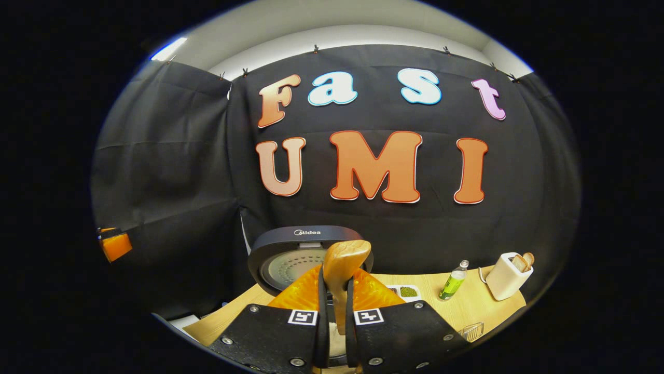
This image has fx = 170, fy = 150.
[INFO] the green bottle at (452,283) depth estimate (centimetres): 35.2
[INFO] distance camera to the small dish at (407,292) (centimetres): 47.0
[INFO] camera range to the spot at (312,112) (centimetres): 67.1
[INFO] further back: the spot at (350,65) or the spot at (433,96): spot at (350,65)
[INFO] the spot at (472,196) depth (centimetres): 51.6
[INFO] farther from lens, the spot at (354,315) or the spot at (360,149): spot at (360,149)
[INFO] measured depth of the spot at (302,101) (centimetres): 68.0
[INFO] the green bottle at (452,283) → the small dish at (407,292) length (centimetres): 18.5
